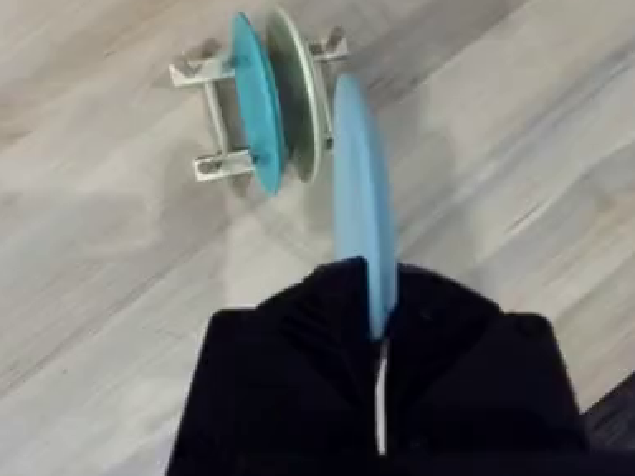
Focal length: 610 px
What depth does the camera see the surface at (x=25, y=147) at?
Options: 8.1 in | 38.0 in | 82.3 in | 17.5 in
17.5 in
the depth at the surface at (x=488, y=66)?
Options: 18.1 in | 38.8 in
18.1 in
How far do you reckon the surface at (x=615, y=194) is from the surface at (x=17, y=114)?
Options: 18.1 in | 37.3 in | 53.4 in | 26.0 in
18.1 in
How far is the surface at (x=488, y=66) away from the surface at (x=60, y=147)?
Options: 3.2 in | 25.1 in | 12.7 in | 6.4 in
12.7 in
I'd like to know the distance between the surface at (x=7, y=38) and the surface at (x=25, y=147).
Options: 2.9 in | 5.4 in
2.9 in
